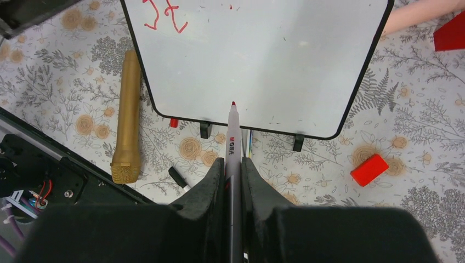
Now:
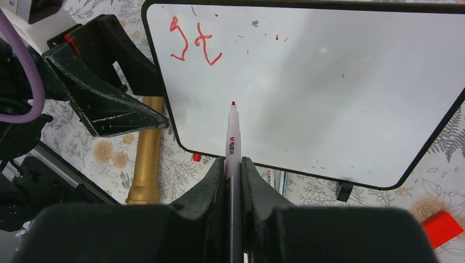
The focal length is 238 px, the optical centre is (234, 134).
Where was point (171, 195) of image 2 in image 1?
[152, 159]
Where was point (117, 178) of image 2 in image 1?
[100, 149]
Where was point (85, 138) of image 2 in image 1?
[66, 114]
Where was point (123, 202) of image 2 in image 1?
[108, 169]
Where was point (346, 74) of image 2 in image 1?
[287, 36]
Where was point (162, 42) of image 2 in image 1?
[136, 14]
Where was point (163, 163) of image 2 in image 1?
[143, 132]
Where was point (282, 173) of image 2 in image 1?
[248, 132]
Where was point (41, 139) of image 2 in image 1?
[21, 118]
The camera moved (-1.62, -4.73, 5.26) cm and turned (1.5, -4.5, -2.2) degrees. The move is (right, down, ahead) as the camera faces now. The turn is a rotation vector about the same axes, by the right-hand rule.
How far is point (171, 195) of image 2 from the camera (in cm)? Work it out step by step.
In image 1: (152, 159)
Lens distortion: small
Without the rotation = (152, 159) rotated by (-1.5, 4.5, 2.2) degrees = (171, 162)
Parallax in y = 162 − 195 = -33 px
Pixels from centre = 162 − 134 = 28 px
Depth = (focal length × move down − pixels from centre × move ahead) / parallax = (238 × (-4.73) − 28 × 5.26) / (-33) = (-1125.74 − 147.28) / (-33) = -1273.02 / (-33) = 38.6 cm
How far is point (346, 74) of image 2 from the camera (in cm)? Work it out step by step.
In image 1: (287, 36)
Lens distortion: small
Without the rotation = (287, 36) rotated by (-1.5, 4.5, 2.2) degrees = (310, 44)
Parallax in x = 310 − 346 = -36 px
Pixels from centre = 310 − 234 = 76 px
Depth = (focal length × move right − pixels from centre × move ahead) / parallax = (238 × (-1.62) − 76 × 5.26) / (-36) = (-385.56 − 399.76) / (-36) = -785.32 / (-36) = 21.8 cm
